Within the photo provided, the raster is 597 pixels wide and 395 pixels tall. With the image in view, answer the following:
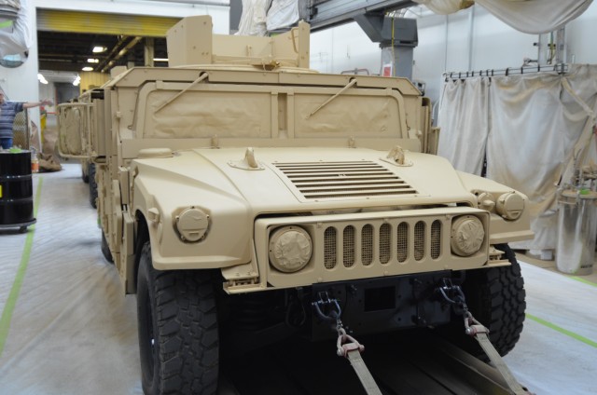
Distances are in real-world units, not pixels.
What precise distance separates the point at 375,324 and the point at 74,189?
1024cm

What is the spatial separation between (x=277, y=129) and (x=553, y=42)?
4867 mm

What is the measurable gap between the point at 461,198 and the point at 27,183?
646cm

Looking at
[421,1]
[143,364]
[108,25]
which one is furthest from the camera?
[108,25]

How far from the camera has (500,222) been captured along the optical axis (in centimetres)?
373

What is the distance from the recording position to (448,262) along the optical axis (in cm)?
344

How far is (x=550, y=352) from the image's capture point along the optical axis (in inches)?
181

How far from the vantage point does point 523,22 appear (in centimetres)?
679

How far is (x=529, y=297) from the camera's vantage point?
232 inches

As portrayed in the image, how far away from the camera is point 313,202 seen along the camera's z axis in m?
3.33

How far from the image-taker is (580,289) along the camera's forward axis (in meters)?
6.29

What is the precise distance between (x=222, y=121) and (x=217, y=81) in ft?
0.95

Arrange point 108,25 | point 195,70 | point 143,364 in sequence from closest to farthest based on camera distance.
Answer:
point 143,364 → point 195,70 → point 108,25

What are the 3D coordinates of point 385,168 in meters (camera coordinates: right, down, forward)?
(0.54, -0.18, 4.00)

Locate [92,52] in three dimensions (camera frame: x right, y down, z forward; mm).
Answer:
(-8333, -5877, 26406)

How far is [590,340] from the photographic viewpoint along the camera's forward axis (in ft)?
15.9

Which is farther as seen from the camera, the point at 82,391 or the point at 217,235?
the point at 82,391

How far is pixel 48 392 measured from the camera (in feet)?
12.8

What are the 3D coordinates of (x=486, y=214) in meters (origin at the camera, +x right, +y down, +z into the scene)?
(1.02, 0.09, 3.53)

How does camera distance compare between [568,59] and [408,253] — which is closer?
[408,253]

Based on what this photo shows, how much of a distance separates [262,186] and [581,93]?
5086mm

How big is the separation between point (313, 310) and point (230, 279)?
0.45m

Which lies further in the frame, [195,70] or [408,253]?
[195,70]
